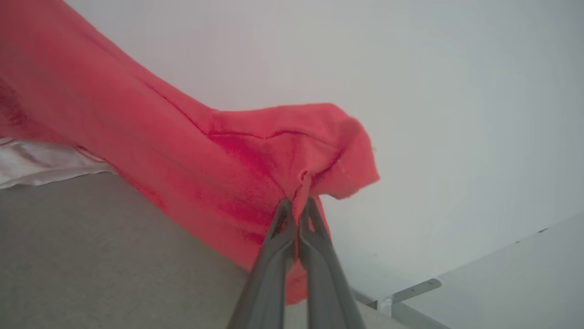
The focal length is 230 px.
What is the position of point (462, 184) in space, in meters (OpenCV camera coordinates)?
(0.214, 0.026, 0.279)

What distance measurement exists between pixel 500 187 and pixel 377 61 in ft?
0.72

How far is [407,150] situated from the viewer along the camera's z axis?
0.27 m

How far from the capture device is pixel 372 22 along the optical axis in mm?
200

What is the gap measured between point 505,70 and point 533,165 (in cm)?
12.4

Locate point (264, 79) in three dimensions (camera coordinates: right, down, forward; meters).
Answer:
(-0.030, -0.096, 0.257)

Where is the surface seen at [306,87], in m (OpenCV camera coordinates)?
(0.017, -0.085, 0.251)

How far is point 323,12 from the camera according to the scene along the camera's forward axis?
8.05 inches

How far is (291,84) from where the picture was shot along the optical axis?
0.831 feet

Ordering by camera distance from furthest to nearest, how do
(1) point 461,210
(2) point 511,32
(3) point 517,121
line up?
(1) point 461,210, (3) point 517,121, (2) point 511,32

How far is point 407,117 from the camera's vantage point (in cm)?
24.5

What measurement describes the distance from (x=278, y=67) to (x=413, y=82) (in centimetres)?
13.9

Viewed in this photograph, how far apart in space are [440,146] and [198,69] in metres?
0.29

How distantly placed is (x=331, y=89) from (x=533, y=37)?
17.5cm

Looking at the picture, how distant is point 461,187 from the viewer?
283mm

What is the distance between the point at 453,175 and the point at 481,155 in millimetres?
37

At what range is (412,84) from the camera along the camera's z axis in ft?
0.73

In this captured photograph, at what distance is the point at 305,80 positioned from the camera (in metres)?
0.25

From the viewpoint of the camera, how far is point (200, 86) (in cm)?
28.3

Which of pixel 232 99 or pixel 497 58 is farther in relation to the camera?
pixel 232 99

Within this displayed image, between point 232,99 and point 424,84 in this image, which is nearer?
point 424,84

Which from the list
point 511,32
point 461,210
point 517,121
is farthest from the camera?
point 461,210

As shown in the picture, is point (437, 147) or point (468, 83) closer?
point (468, 83)
